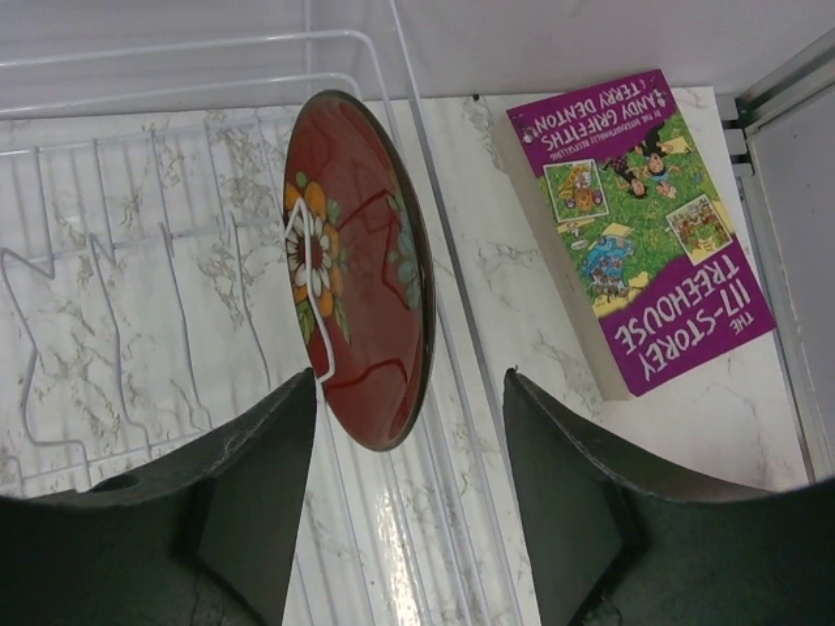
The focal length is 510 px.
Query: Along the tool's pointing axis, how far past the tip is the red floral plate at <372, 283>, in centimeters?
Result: Approx. 6.4 cm.
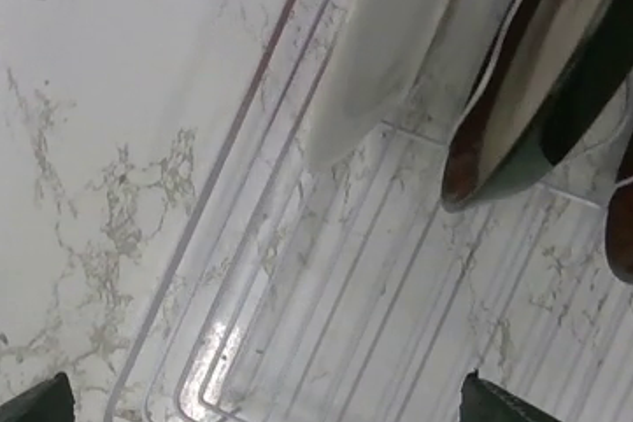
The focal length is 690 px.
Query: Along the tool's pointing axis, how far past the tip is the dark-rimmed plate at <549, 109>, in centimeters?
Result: Approx. 12.0 cm.
